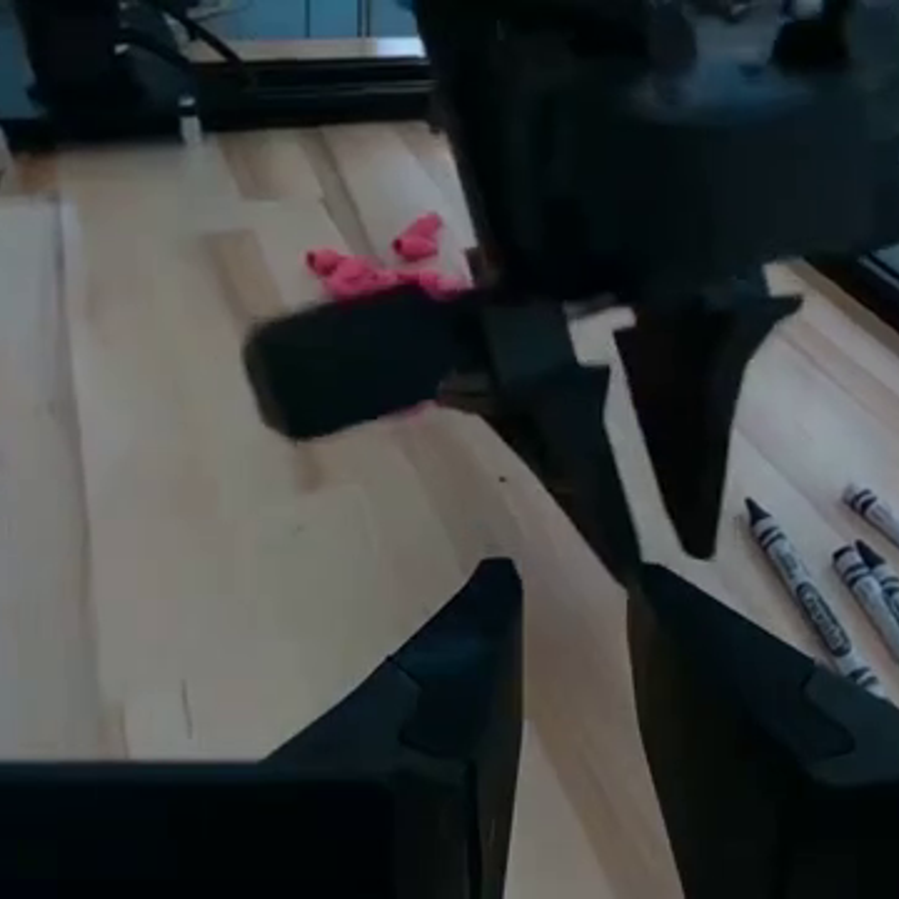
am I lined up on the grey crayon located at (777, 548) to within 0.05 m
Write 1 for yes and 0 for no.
0
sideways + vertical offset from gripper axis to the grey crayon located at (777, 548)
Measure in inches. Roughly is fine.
3 to the right and 3 down
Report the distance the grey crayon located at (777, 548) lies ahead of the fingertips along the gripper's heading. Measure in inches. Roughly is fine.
6
